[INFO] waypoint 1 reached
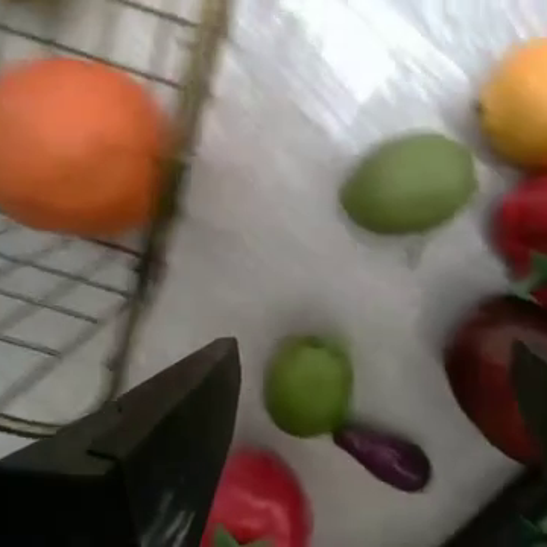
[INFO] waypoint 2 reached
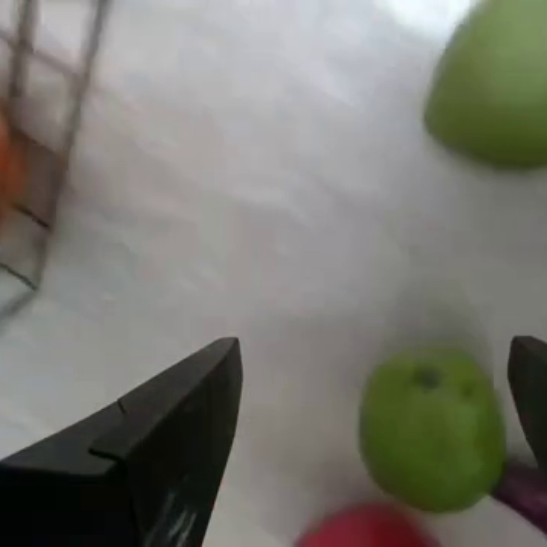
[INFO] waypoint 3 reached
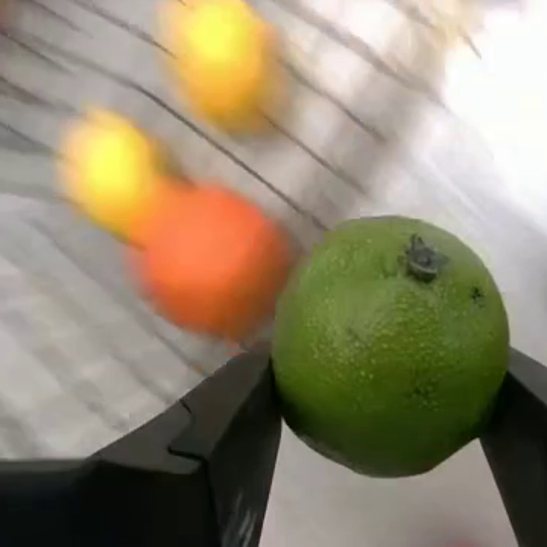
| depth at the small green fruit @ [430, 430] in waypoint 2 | 13.2 centimeters |
